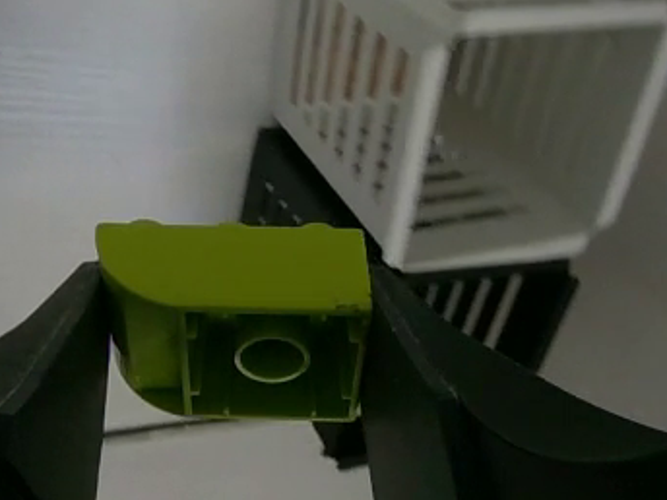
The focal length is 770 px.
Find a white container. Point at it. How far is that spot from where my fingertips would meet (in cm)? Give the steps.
Where the fingertips would meet: at (234, 271), depth ≈ 14.9 cm
White container: at (470, 92), depth ≈ 30.9 cm
Ahead = object depth - fingertip depth = 30.9 - 14.9 = 16.0 cm
Right of the fingertips ≈ 9.2 cm
Down from the fingertips ≈ -4.9 cm
Total distance = sqrt(ahead^2 + right^2 + down^2) = sqrt(16.0^2 + 9.2^2 + (-4.9)^2) = 19.1 cm
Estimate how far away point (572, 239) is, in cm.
25.0
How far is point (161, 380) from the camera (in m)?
0.137
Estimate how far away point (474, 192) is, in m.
0.271
